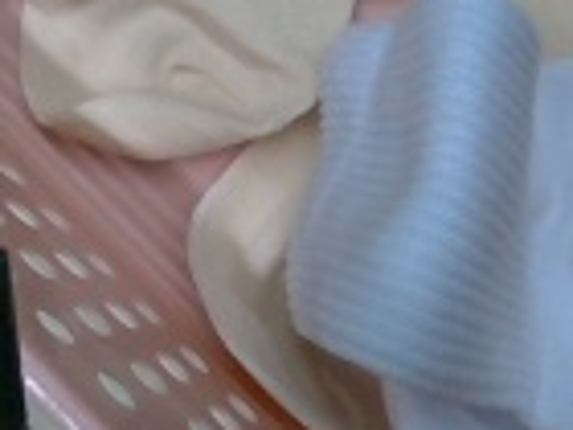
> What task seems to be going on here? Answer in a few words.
Handling laundry
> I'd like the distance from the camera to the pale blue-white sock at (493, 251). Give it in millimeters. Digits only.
154
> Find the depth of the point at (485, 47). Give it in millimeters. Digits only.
153
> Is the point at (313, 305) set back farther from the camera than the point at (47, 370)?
Yes.
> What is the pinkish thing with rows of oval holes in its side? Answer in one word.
Basket
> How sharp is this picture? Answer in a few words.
Blurry and low resolution
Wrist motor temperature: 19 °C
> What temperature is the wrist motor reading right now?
The wrist motor is reading 19 °C.
